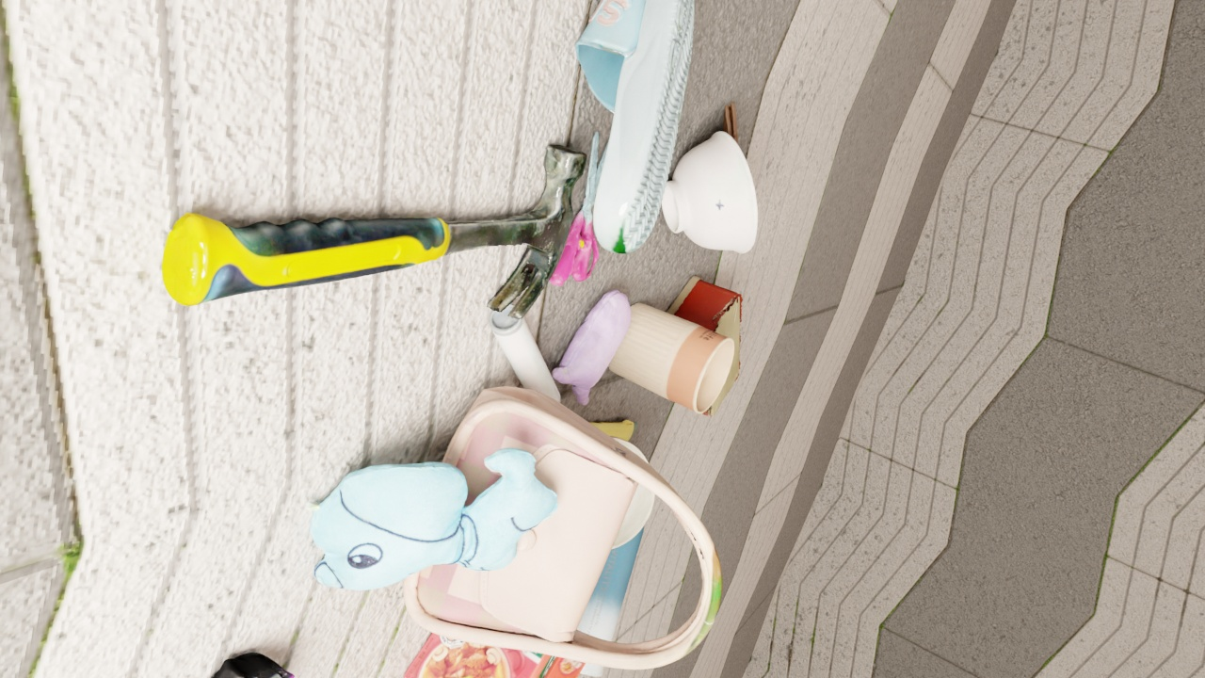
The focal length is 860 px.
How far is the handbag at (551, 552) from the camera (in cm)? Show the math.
Edge pixels: (442, 460), (713, 544)
Real size ≈ 21.7 cm
Apparent size = √((713 − 442)² + (544 − 460)²) = 284 px
Depth = focal length × real size ÷ apparent size = 860 × 21.7 ÷ 284 = 65.7 cm
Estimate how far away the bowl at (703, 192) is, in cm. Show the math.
Edge pixels: (718, 130), (718, 250)
Real size ≈ 11.4 cm
Apparent size = 250 − 130 = 120 px
Depth = focal length × real size ÷ apparent size = 860 × 11.4 ÷ 120 = 81.7 cm
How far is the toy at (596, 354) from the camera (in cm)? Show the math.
Edge pixels: (623, 293), (570, 386)
Real size ≈ 9.9 cm
Apparent size = √((623 − 570)² + (386 − 293)²) = 107 px
Depth = focal length × real size ÷ apparent size = 860 × 9.9 ÷ 107 = 79.6 cm
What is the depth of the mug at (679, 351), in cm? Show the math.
Edge pixels: (622, 338), (726, 382)
Real size ≈ 11.5 cm
Apparent size = √((726 − 622)² + (382 − 338)²) = 113 px
Depth = focal length × real size ÷ apparent size = 860 × 11.5 ÷ 113 = 87.5 cm
